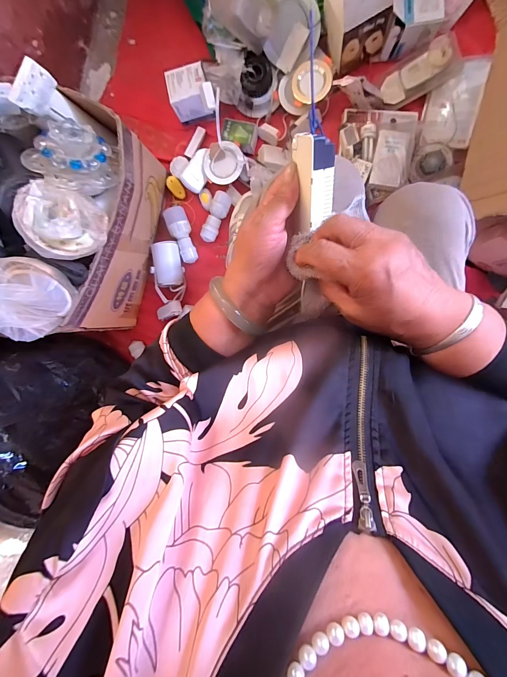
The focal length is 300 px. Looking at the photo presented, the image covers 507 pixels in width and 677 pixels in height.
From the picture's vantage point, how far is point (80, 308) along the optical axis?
62.4cm

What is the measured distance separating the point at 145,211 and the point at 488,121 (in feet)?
2.30

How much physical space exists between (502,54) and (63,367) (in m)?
1.10

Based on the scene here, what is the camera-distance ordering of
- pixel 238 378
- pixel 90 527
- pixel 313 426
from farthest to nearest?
pixel 238 378
pixel 313 426
pixel 90 527

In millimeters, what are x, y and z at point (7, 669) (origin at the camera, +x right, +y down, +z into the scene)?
(-108, 146, 132)

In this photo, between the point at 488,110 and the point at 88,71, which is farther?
the point at 88,71

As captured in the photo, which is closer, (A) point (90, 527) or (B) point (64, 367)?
(A) point (90, 527)

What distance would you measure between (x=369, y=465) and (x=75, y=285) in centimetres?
58.6

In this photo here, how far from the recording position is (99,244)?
567 millimetres

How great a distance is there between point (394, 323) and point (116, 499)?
22.3cm

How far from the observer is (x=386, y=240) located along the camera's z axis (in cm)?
21.7

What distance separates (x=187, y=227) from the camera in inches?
31.56

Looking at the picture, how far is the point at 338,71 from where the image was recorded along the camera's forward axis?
736 millimetres

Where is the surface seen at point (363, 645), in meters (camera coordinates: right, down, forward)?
(0.046, 0.127, 0.124)

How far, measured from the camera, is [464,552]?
0.495 feet

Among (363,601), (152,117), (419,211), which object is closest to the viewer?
(363,601)

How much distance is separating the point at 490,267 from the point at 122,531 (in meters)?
0.86

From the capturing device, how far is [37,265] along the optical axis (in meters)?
0.52

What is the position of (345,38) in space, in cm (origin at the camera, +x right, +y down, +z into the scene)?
(20.3, -66.2, 66.3)

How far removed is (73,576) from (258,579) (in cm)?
9.6

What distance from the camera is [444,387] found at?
0.24 m

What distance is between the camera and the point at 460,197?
38.3 centimetres

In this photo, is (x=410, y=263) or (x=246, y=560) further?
(x=410, y=263)
